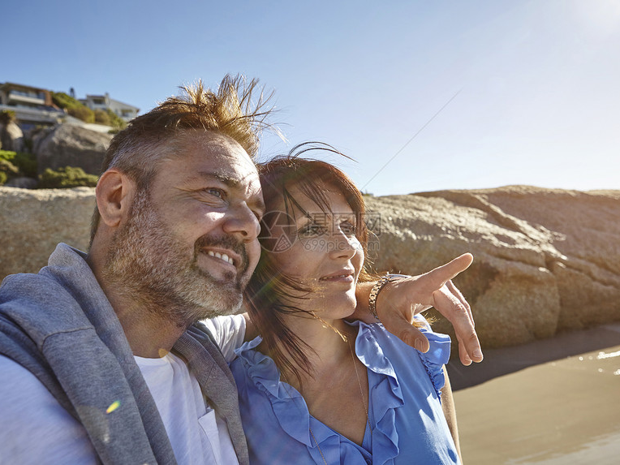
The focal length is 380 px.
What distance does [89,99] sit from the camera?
56663 mm

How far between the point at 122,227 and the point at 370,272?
2.23 meters

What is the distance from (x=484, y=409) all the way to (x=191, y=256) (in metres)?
2.52

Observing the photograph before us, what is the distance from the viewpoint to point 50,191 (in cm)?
372

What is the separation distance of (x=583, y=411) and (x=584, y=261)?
2337 millimetres

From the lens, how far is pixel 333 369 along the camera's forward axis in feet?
5.97

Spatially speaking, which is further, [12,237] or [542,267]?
[542,267]

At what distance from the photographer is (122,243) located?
143cm

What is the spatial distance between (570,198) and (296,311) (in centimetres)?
515

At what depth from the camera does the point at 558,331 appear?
4100mm

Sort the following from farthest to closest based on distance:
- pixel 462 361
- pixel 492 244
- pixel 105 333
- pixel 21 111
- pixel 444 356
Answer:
pixel 21 111 > pixel 492 244 > pixel 444 356 > pixel 462 361 > pixel 105 333

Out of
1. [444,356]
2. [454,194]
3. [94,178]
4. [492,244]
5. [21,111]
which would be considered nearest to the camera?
[444,356]

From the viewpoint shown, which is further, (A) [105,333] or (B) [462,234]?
(B) [462,234]

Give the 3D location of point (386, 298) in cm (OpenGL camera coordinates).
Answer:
(36, -30, -176)

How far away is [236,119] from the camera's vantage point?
6.18ft

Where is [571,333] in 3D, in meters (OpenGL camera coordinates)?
(2.84, -1.09, -4.07)

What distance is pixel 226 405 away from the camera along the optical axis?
1481mm

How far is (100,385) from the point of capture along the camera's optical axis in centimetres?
100

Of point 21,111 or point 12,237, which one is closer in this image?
point 12,237

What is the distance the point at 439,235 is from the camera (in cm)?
387

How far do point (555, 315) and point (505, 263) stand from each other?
84 centimetres

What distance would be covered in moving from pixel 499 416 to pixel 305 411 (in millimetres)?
1861

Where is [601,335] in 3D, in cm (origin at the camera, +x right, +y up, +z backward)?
(306, -108, -394)
